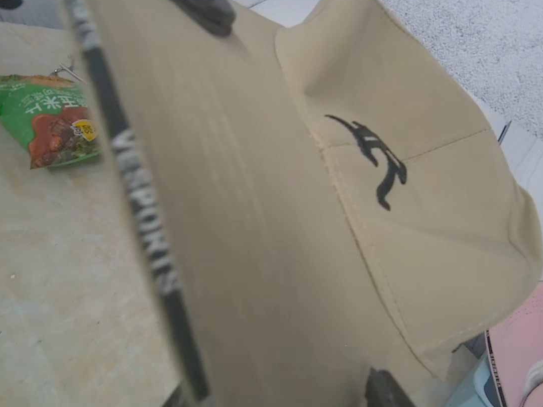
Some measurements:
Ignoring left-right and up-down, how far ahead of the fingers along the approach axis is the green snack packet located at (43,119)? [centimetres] 25.5 centimetres
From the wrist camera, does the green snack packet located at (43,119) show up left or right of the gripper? left
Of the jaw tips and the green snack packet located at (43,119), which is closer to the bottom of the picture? the jaw tips
